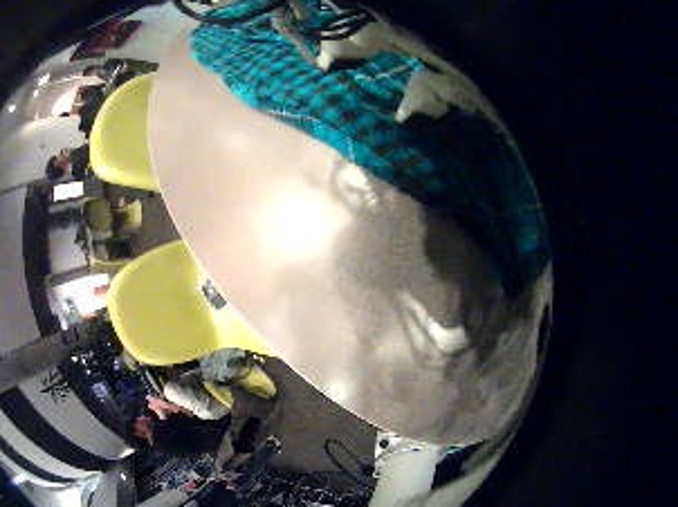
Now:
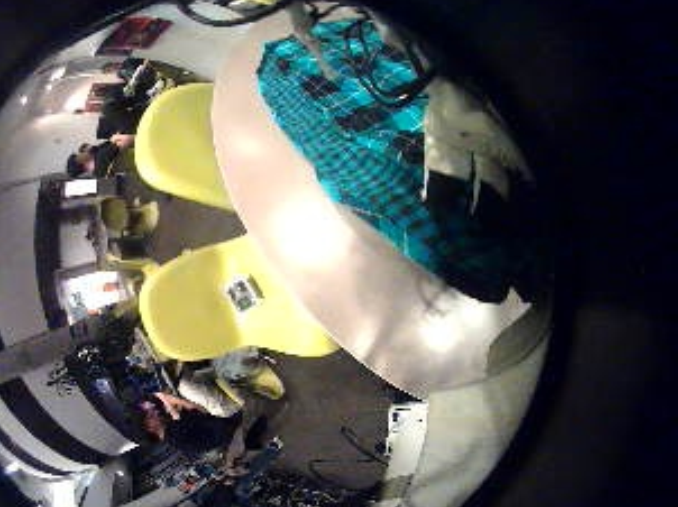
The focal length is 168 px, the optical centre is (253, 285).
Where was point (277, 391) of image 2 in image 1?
[268, 390]
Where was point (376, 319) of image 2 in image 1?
[337, 333]
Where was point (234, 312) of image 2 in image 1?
[211, 311]
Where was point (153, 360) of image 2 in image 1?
[138, 363]
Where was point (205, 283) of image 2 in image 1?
[175, 282]
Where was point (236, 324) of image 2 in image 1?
[214, 323]
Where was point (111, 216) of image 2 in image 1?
[93, 218]
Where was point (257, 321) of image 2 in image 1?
[232, 321]
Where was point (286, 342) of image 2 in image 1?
[263, 343]
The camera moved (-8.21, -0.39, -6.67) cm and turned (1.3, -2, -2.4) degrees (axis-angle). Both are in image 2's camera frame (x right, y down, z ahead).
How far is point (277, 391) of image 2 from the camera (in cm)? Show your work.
Same point in image 1: (268, 390)
Lens distortion: too large to triangulate
Depth by eye ≈ 131.7 cm
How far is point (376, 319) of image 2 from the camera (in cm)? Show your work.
Same point in image 1: (337, 333)
Lens distortion: too large to triangulate
Depth by eye ≈ 15.9 cm
